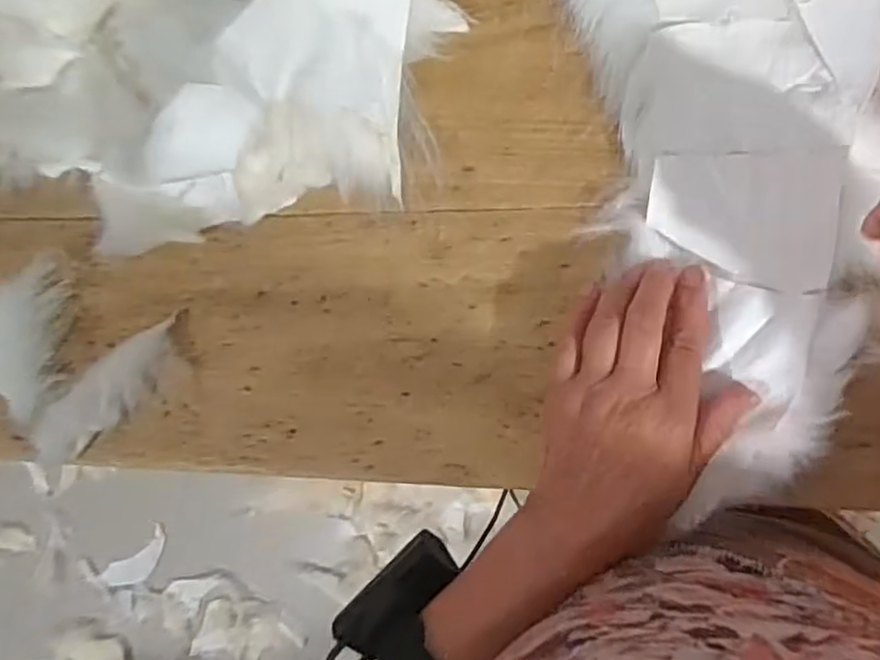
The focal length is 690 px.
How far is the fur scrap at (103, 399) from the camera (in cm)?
42.7
